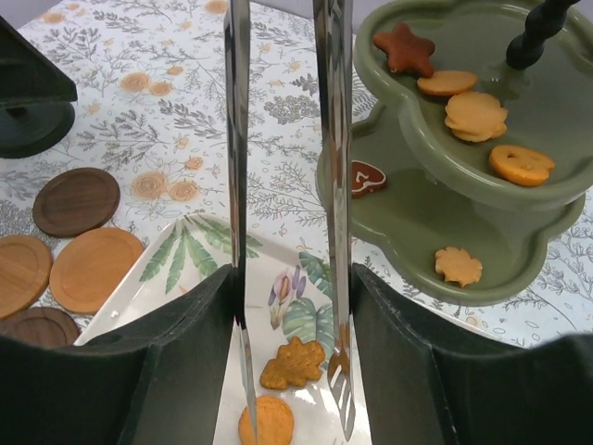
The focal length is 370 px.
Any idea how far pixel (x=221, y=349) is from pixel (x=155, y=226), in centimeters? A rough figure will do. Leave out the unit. 29
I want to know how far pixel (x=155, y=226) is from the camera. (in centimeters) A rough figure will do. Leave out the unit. 38
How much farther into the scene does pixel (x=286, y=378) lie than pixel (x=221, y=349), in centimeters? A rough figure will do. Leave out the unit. 17
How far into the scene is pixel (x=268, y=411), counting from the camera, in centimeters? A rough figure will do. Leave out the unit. 28
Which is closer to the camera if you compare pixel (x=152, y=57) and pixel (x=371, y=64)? pixel (x=371, y=64)
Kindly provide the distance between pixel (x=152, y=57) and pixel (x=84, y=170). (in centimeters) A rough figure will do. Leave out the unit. 21
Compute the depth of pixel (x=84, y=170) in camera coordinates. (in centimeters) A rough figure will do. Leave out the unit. 41
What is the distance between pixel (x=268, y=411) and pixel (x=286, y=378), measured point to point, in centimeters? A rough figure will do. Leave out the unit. 3
